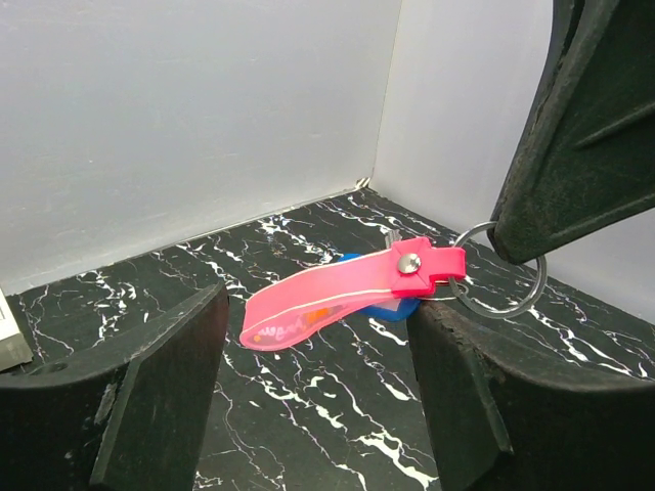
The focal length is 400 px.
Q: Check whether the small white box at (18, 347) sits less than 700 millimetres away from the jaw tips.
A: Yep
